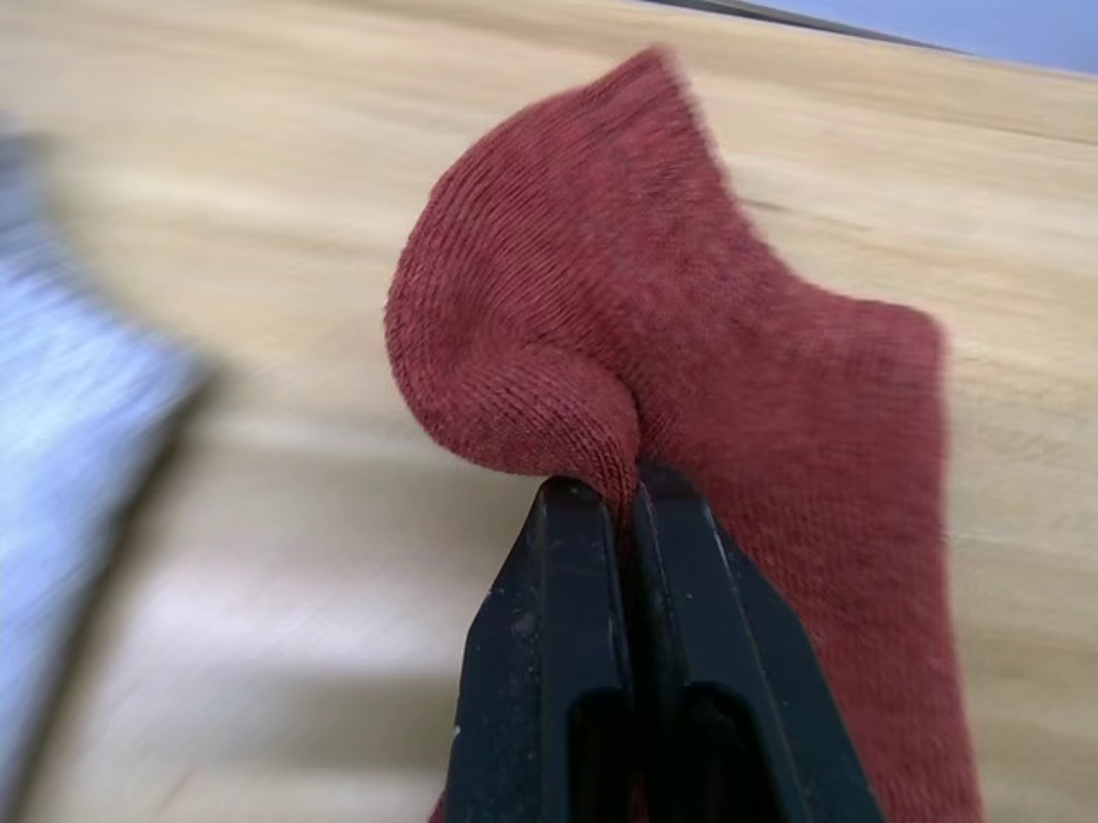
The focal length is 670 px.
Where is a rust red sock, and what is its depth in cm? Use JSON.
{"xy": [592, 316], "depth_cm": 10.2}
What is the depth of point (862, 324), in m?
0.115
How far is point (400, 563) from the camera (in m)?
0.119
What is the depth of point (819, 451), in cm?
10.4
